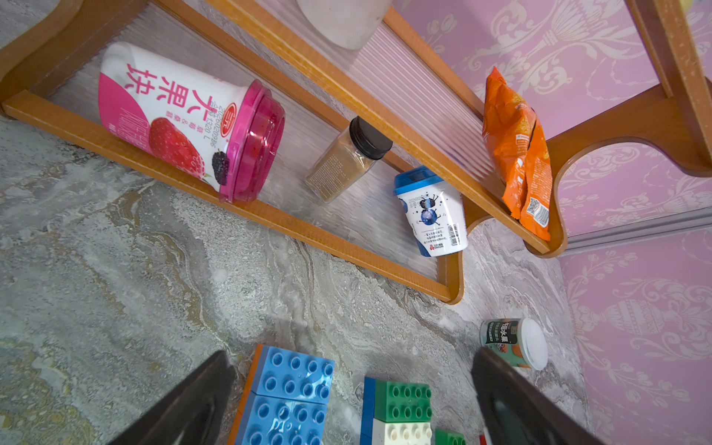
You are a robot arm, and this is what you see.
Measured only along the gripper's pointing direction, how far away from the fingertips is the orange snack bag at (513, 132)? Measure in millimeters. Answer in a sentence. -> Along the tool axis, the orange snack bag at (513, 132) sits beyond the tool tip by 185 millimeters.
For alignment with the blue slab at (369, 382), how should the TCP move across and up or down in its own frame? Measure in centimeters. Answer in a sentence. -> To line the gripper up with the blue slab at (369, 382) in its own frame, it should move 1.8 centimeters right and 18.5 centimeters down.
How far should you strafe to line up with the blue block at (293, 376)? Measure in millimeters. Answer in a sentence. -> Compared with the fingertips, the blue block at (293, 376) sits off to the side by 50 millimeters left.
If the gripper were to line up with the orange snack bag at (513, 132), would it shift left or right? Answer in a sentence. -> Aligning the TCP with the orange snack bag at (513, 132) requires a shift to the right.
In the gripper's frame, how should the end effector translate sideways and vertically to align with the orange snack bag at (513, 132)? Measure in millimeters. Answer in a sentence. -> To center the orange snack bag at (513, 132) on the tool axis, the gripper moves 152 millimeters right and 49 millimeters up.
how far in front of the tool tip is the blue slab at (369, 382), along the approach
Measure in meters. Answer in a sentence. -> Ignoring sideways offset, the blue slab at (369, 382) is ahead of the fingertips along the approach axis by 0.106 meters.
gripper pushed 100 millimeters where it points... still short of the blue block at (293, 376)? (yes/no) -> No.
